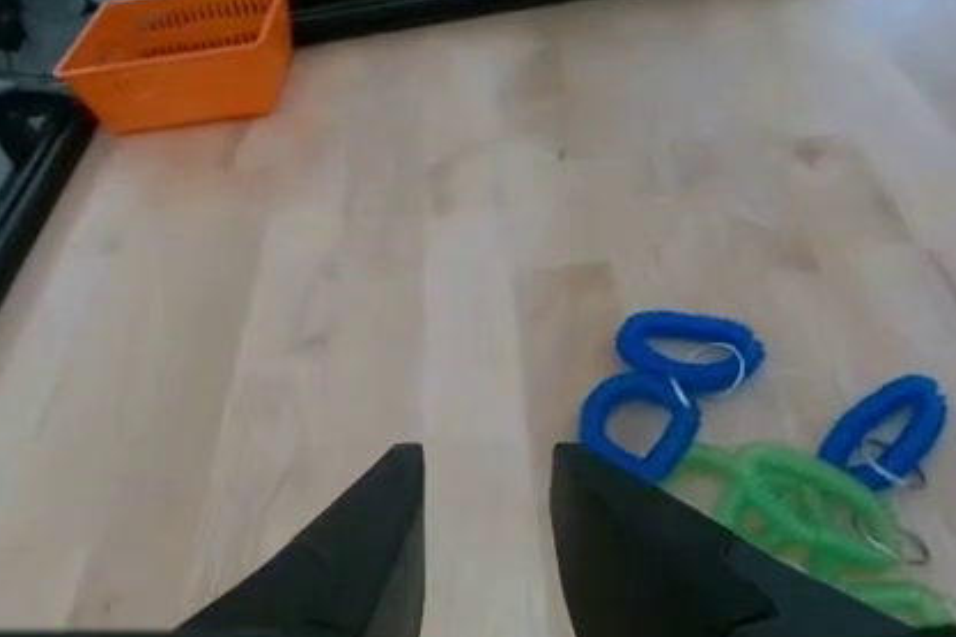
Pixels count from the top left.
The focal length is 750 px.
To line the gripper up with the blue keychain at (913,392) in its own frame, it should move 18.2 centimeters to the right and 6.0 centimeters down.
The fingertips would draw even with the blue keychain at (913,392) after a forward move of 16.4 centimeters.
